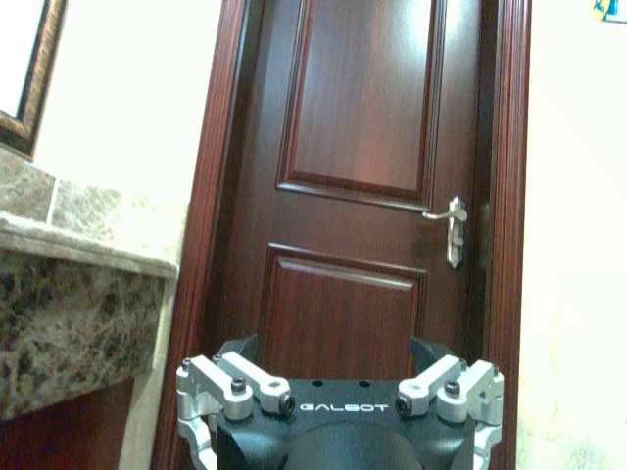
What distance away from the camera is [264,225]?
0.896 meters

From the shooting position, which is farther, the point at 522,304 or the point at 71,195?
the point at 71,195

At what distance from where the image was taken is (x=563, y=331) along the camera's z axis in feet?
2.366

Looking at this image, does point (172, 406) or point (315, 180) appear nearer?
point (172, 406)

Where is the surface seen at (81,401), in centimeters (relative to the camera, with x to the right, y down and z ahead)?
(-51.3, 26.6, 68.0)

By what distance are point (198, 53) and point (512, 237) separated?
0.906m

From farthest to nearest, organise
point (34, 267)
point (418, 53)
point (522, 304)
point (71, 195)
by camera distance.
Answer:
point (418, 53) > point (71, 195) > point (522, 304) > point (34, 267)

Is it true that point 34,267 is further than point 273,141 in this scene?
No

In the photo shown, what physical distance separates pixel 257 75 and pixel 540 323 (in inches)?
35.36

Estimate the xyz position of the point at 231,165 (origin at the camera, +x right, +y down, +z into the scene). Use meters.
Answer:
(-0.235, -0.148, 0.858)

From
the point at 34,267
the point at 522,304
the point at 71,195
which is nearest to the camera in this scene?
the point at 34,267

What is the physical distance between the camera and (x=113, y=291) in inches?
23.53

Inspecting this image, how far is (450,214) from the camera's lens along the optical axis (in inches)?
33.23

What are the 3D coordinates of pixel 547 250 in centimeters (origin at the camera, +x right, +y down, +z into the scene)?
(54.2, 2.1, 74.8)

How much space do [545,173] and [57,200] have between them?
123.2 cm

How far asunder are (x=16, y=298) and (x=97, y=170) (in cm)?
52.7

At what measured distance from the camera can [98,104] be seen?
885mm

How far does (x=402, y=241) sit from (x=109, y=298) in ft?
2.251

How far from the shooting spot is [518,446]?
696 mm

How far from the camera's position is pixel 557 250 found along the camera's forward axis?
746mm

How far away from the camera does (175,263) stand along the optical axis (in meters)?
0.780

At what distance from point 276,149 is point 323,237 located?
0.784ft

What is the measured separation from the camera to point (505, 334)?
0.715 meters
